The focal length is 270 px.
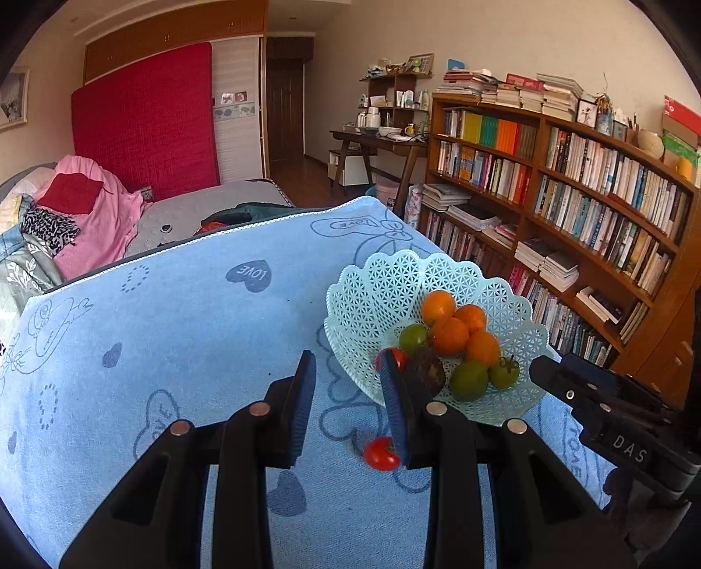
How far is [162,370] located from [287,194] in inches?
117.79

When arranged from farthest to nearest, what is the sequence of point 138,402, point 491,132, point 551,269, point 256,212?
point 491,132, point 551,269, point 256,212, point 138,402

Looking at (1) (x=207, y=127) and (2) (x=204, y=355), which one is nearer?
(2) (x=204, y=355)

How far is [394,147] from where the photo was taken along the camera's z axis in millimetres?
1574

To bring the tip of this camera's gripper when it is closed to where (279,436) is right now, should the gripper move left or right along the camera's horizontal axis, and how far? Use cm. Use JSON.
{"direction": "left", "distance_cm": 2.0}

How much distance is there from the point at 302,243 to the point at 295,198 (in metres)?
2.59

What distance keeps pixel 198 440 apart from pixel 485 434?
90mm

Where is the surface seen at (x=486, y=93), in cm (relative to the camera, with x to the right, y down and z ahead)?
(75.5, -106.7, 102.8)

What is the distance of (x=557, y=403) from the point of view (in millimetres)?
200

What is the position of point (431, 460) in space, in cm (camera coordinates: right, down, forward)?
(2.4, 5.0, 6.4)

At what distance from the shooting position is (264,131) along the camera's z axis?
281.3 cm

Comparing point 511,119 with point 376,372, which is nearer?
point 376,372

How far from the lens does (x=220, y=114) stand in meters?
2.42

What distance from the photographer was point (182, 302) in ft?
0.99

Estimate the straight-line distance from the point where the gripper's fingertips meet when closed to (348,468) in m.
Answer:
0.11

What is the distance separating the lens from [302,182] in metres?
3.31

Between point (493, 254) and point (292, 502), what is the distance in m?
1.59

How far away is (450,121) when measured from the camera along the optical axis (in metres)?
1.44

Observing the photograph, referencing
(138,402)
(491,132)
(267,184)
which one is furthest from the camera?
(267,184)

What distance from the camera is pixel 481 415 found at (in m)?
0.17

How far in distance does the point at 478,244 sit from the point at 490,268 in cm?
16.8

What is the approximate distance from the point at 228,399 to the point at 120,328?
0.643 feet

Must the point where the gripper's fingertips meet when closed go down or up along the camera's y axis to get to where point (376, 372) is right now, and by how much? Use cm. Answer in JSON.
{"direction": "down", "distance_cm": 3.6}

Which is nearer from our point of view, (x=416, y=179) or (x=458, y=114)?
(x=458, y=114)

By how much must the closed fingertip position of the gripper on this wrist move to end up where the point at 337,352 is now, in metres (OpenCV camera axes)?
(-0.007, 0.009, 0.052)

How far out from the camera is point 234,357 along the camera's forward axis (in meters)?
0.25

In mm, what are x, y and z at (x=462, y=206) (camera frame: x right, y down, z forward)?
(748, -544, 1600)
